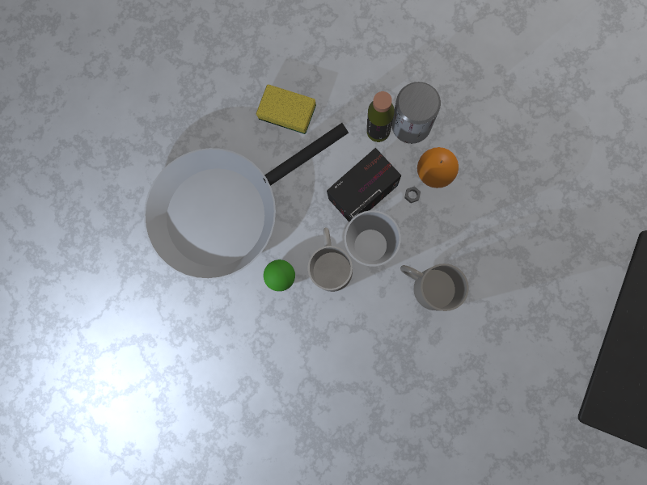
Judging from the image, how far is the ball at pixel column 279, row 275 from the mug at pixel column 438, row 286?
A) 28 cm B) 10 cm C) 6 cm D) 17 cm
A
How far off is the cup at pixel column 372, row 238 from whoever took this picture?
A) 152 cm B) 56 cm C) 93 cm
C
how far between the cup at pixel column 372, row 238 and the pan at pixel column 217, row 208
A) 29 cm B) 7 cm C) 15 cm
A
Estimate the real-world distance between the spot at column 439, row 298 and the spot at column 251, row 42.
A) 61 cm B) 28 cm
A
